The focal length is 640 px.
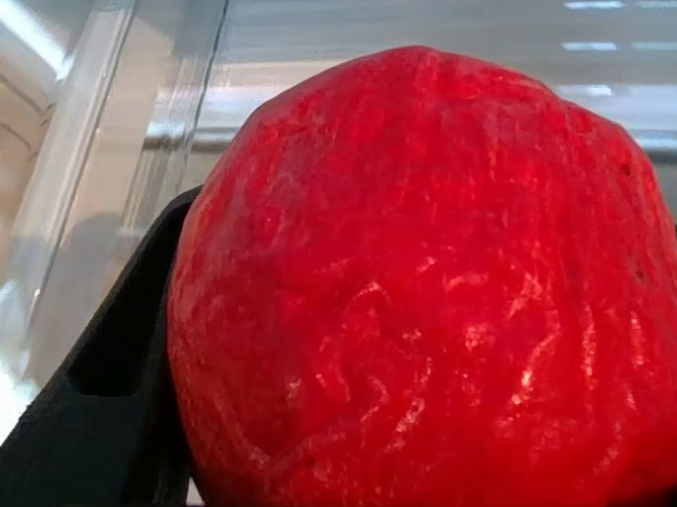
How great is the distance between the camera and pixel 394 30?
31.8cm

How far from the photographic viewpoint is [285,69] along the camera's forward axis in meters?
0.331

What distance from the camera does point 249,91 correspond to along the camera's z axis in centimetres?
33.5

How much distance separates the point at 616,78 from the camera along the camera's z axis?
29.5 centimetres
